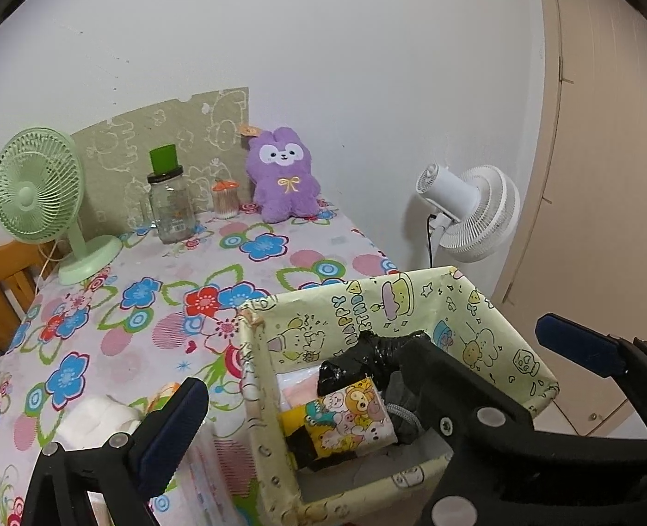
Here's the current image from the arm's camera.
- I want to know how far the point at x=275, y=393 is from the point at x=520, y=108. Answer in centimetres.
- 117.9 centimetres
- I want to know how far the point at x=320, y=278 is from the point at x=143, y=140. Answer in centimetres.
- 50.7 centimetres
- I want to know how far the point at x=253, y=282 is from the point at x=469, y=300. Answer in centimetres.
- 28.0 centimetres
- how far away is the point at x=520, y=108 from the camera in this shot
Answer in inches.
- 29.9 inches
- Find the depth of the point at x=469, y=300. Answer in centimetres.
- 22.4 centimetres
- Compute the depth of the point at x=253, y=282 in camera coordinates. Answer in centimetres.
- 39.1 centimetres
